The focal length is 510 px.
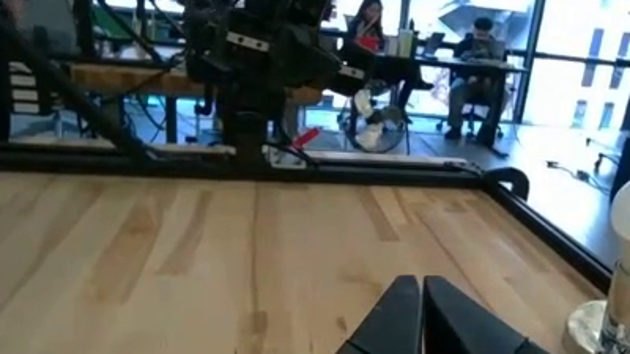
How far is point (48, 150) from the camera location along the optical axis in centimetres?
75.3

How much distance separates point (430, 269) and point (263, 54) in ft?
0.96

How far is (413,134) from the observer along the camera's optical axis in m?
4.60

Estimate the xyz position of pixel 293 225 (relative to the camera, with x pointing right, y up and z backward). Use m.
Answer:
(-0.023, -0.058, -0.609)

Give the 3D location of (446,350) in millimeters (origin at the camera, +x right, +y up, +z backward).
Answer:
(21, -28, -79)

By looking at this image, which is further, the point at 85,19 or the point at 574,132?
the point at 574,132

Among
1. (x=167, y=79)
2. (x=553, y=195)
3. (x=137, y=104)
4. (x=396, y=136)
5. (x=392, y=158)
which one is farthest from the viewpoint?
(x=396, y=136)

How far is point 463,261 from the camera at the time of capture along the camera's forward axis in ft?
1.76

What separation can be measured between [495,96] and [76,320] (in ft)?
14.98

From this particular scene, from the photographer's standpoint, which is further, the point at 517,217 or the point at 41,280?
the point at 517,217

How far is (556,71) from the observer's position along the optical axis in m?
4.64

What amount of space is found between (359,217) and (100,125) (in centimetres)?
36.4

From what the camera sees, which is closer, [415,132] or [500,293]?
[500,293]

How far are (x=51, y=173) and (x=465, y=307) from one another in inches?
29.25

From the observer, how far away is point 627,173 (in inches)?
126.57

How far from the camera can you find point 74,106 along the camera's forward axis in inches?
27.80

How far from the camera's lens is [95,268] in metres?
0.48

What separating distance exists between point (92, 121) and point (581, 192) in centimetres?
355.0

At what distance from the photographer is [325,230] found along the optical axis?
59.8 cm

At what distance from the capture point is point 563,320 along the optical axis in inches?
16.92

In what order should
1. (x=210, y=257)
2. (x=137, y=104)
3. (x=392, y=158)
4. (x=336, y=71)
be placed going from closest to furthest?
(x=210, y=257) < (x=336, y=71) < (x=392, y=158) < (x=137, y=104)

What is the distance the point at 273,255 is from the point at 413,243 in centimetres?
16.2

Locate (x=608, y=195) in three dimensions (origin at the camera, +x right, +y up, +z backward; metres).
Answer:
(2.108, -0.129, -3.429)
